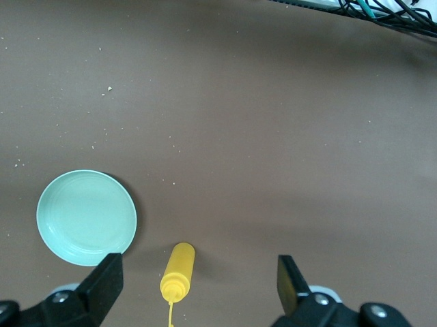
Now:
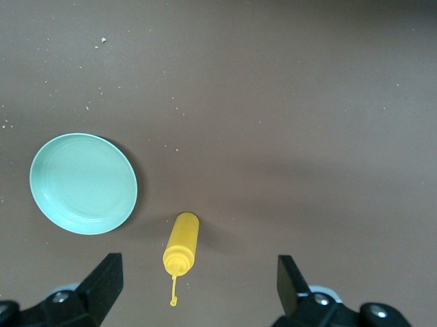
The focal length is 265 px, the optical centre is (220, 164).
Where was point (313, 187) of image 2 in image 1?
[301, 215]
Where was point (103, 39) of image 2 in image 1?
[109, 88]
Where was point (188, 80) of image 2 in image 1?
[183, 121]
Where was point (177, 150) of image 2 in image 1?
[173, 183]
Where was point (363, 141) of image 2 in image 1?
[344, 171]
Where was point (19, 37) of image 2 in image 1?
[37, 88]
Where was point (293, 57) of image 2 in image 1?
[276, 100]
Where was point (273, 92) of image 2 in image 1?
[259, 130]
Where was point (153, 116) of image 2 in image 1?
[152, 153]
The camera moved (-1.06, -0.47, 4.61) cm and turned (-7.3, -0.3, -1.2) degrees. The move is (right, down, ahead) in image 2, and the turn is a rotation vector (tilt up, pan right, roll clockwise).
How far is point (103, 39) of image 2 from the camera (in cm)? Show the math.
Match in image 1: (109, 88)
Lens distortion: small
Without the rotation = (109, 88) rotated by (7.3, 0.3, 1.2) degrees = (107, 48)
Disparity in y = 48 - 39 = 9 px, too small to triangulate
Depth ≈ 45.4 cm
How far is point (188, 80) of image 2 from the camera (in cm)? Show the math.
Match in image 1: (183, 121)
Lens distortion: small
Without the rotation = (183, 121) rotated by (7.3, 0.3, 1.2) degrees = (185, 85)
Disparity in y = 85 - 80 = 5 px, too small to triangulate
Depth ≈ 47.2 cm
